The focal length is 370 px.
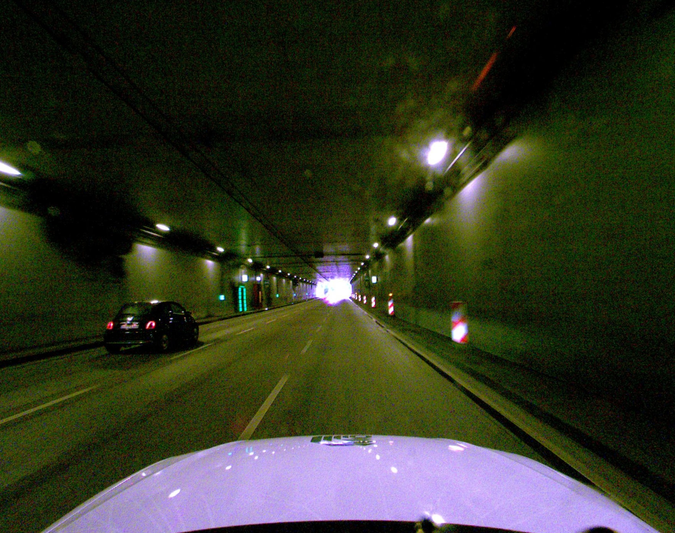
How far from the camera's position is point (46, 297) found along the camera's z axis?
455 inches

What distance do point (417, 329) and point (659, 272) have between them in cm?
1043

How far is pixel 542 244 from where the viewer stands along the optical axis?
6194mm

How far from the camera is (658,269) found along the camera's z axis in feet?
13.0

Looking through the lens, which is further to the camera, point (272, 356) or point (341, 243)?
point (341, 243)

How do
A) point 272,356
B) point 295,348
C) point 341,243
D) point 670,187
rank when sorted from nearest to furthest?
point 670,187
point 272,356
point 295,348
point 341,243

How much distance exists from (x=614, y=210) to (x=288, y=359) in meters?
6.88

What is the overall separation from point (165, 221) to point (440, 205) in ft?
40.8

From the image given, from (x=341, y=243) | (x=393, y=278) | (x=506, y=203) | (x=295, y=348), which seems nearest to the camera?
(x=506, y=203)

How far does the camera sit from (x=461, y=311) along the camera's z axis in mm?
9734

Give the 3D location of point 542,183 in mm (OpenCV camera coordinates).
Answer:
(3302, -1306, 6164)

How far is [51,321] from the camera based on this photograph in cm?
1162

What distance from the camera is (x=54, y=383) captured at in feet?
22.3

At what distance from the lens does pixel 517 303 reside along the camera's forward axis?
23.2ft

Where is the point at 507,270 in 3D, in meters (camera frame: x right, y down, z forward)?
(3.38, 0.10, 7.48)

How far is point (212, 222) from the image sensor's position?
1801 centimetres

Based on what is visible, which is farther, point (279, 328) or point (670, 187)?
point (279, 328)

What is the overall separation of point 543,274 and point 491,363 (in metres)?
1.95

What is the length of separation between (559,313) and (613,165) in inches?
87.9

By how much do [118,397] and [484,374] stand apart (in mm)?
5991

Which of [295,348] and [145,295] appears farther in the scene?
[145,295]

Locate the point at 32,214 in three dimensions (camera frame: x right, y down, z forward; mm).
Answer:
(-9157, -1506, 11344)

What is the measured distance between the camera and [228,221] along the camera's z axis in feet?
58.8
